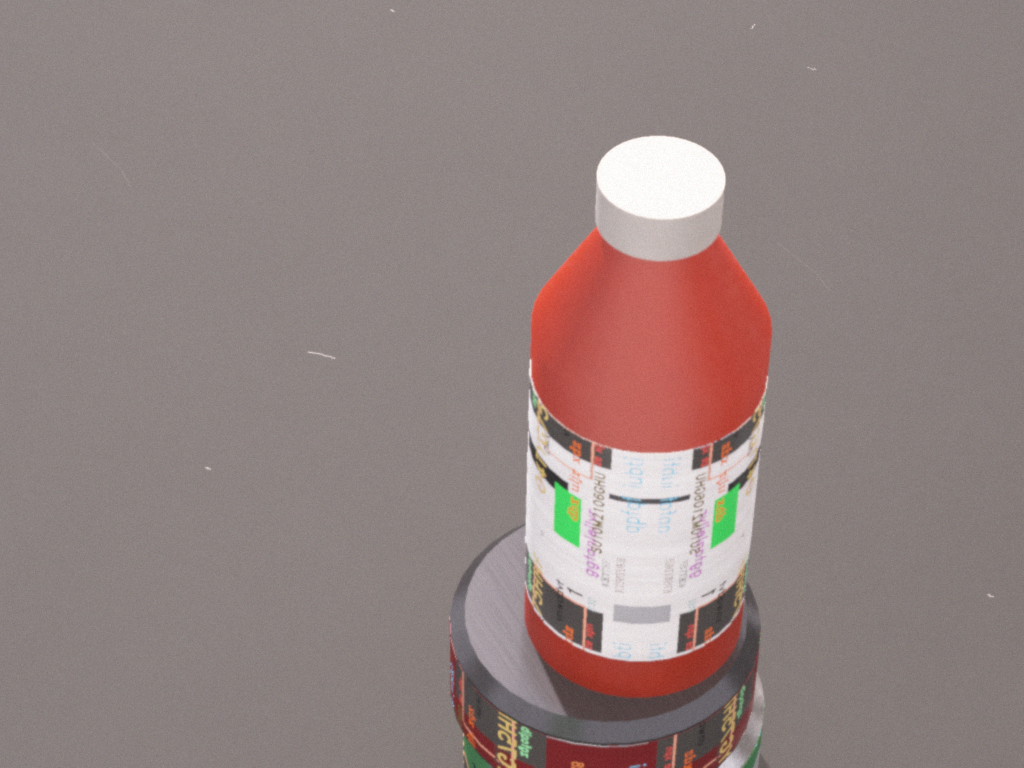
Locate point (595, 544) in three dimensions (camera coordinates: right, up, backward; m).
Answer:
(0.021, -0.040, -0.712)

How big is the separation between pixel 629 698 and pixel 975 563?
17.5 centimetres

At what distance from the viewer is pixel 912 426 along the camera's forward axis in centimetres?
92.3

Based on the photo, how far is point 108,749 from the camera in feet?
2.701

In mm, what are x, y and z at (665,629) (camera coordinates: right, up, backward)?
(40, -63, -731)

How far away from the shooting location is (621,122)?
1034mm

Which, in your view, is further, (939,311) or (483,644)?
(939,311)

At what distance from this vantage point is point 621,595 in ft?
2.367

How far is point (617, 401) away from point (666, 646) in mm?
89

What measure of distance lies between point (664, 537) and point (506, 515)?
0.190 meters

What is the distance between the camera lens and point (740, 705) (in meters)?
0.764

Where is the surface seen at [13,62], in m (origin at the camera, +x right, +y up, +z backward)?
(-0.186, 0.120, -1.055)

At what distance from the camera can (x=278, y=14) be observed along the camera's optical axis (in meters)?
1.079

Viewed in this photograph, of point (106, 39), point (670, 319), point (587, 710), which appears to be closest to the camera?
point (670, 319)

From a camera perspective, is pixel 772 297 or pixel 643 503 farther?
pixel 772 297

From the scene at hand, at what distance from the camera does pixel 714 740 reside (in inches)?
29.94

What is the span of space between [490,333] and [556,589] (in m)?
0.231

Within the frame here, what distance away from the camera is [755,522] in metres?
0.891

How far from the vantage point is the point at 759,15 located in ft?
3.550

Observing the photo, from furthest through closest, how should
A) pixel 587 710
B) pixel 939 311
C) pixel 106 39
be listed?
pixel 106 39, pixel 939 311, pixel 587 710

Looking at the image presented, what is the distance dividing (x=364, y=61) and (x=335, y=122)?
0.038m

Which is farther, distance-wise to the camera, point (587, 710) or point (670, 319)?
point (587, 710)

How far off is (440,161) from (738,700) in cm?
31.7
